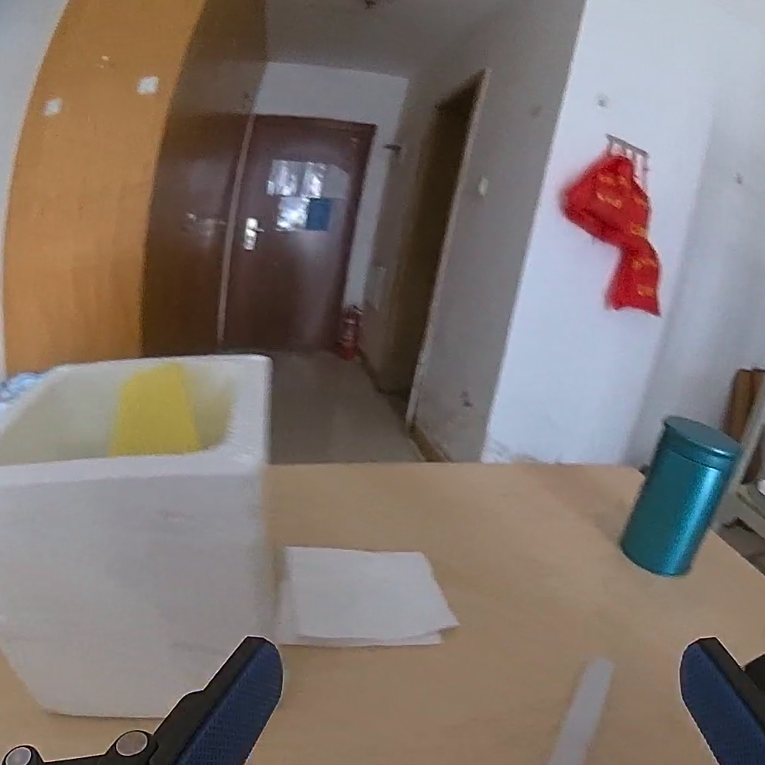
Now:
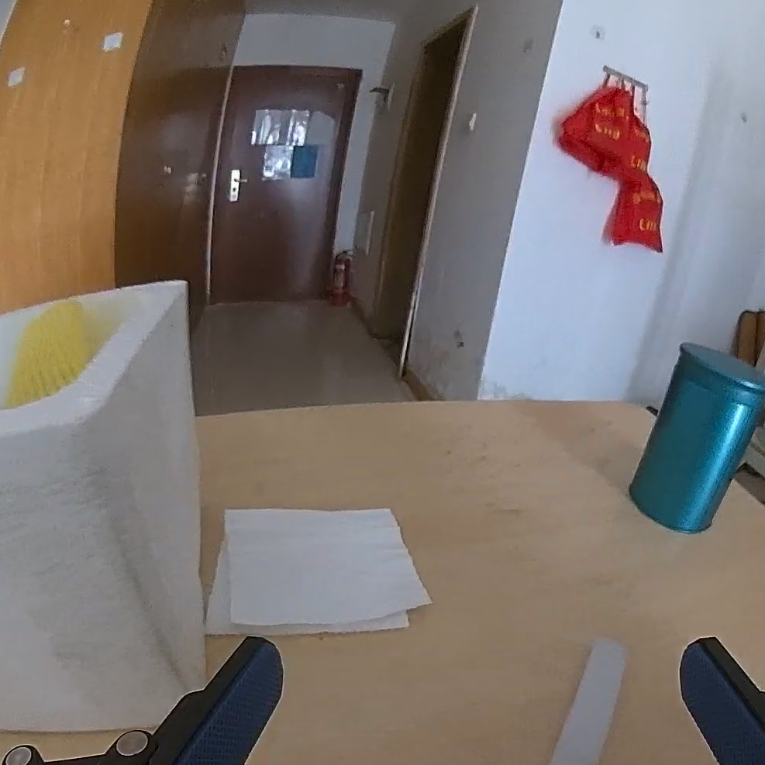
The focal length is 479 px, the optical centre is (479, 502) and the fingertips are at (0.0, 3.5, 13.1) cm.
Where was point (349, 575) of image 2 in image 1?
[393, 602]
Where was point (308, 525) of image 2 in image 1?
[357, 562]
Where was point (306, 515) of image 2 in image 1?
[355, 554]
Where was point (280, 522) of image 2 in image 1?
[334, 559]
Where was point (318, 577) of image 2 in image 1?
[369, 603]
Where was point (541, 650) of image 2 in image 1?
[546, 663]
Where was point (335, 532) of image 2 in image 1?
[379, 568]
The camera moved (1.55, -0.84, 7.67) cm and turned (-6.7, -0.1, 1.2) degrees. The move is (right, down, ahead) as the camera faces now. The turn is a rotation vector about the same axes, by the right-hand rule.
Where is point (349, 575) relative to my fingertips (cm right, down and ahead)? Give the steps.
Same point in image 1: (393, 602)
Lens distortion: small
Corrected for the turn = (393, 602) rotated by (6.7, 0.1, -1.2) degrees = (397, 546)
Shift in x = 397 - 349 = 48 px
Pixels from centre = 397 - 479 = -82 px
Depth = (focal length × move right - pixels from centre × move ahead) / shift = (479 × 1.55 - (-82) × 7.67) / 48 = (742.45 - (-628.94)) / 48 = 1371.39 / 48 = 28.6 cm
Right of the camera ≈ -8.0 cm
Down from the camera ≈ 4.5 cm
From the fingertips = (right, down, depth) - fingertips = (-8.0, 4.5, 28.6) - (0.0, 3.5, 13.1) = (-8.0, 1.0, 15.5) cm
Between the fingers? no
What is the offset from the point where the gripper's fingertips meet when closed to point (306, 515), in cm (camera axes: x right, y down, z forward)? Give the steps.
Same point in image 1: (355, 554)
Lens distortion: too large to triangulate
Depth by eye ≈ 30.9 cm
Right of the camera ≈ -11.7 cm
Down from the camera ≈ 0.9 cm
From the fingertips = (right, down, depth) - fingertips = (-11.7, 0.9, 30.9) - (0.0, 3.5, 13.1) = (-11.7, -2.6, 17.8) cm
Between the fingers? no
